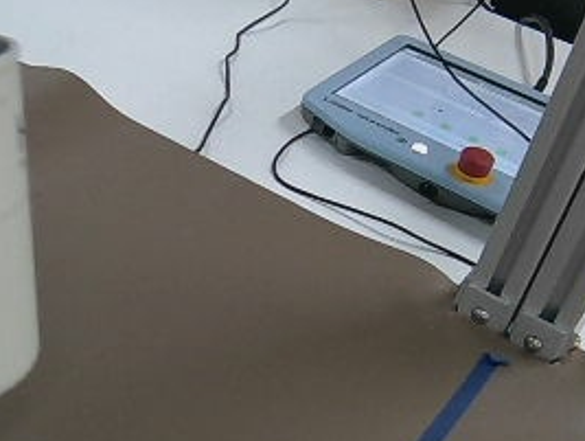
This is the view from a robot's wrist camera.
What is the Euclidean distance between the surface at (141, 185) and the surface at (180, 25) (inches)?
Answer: 18.6 inches
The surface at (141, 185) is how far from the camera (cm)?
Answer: 64.3 centimeters
